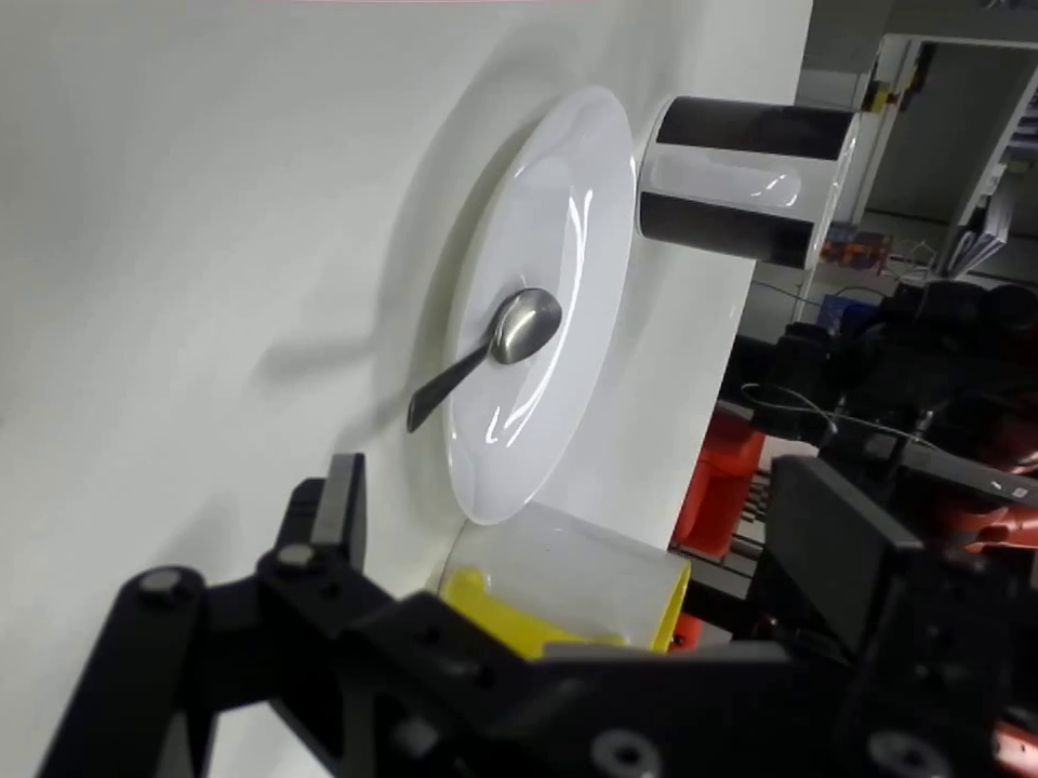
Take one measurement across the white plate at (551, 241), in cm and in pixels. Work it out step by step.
Real span ~ 18.1 cm
Opposite edges: (474, 520), (598, 87)
Apparent span = sqrt((598 - 474)**2 + (520 - 87)**2) = 450 px
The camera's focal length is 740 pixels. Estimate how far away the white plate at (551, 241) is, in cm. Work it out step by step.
Depth = focal length * real span / apparent span = 740 * 18.1 / 450 = 29.8 cm
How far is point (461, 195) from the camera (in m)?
0.25
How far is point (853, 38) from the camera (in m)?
2.11
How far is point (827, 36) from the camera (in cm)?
214.9
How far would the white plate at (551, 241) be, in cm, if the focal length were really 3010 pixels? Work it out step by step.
Depth = focal length * real span / apparent span = 3010 * 18.1 / 450 = 121.1 cm
